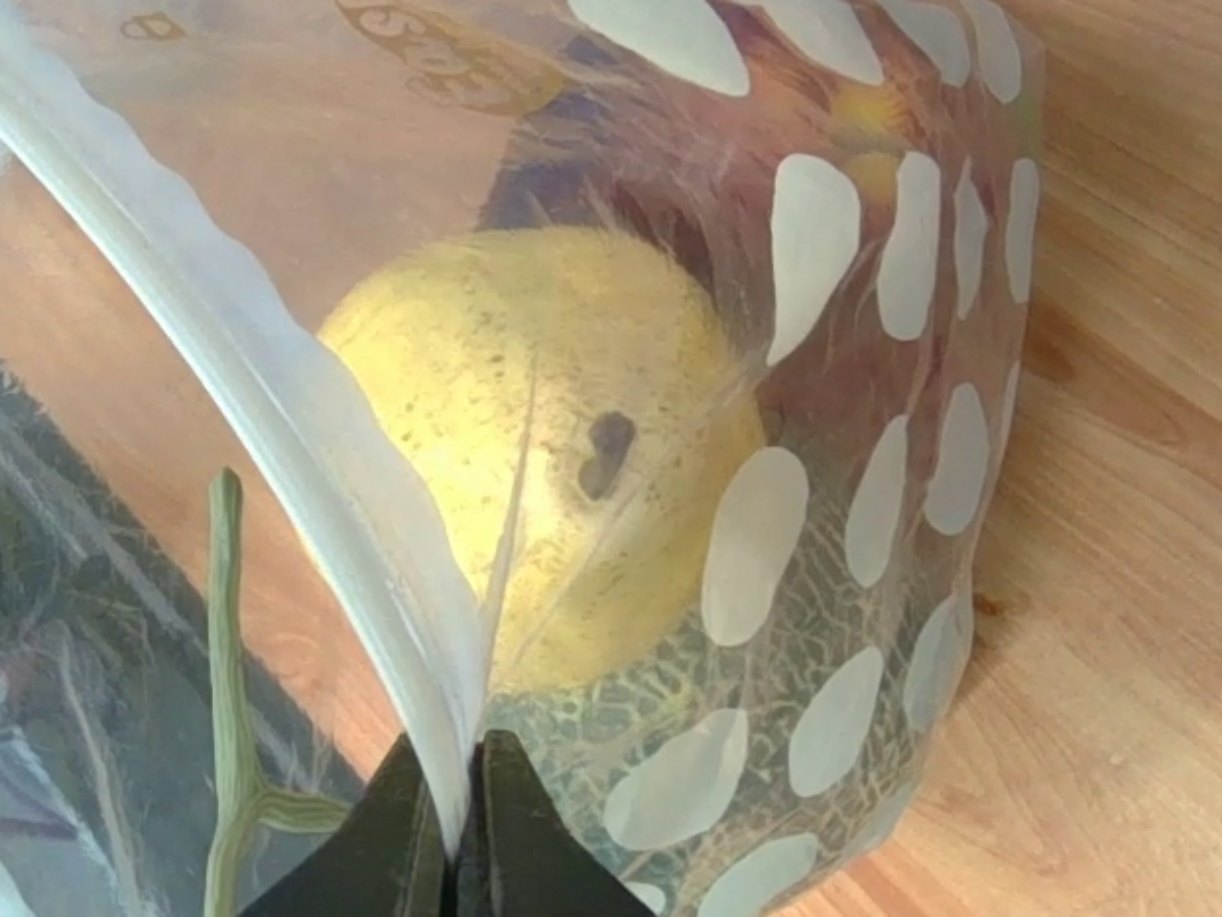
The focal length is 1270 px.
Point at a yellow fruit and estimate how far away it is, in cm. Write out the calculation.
Position in the image: (526, 337)
Opposite edges: (474, 235), (670, 630)
Apparent size = sqrt((670 - 474)**2 + (630 - 235)**2) = 441 px
Physical size ~ 6.3 cm
Depth = focal length * physical size / apparent size = 1270 * 6.3 / 441 = 18.1 cm
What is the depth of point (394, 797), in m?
0.117
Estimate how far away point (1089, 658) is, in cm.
30.3
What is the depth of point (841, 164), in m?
0.199
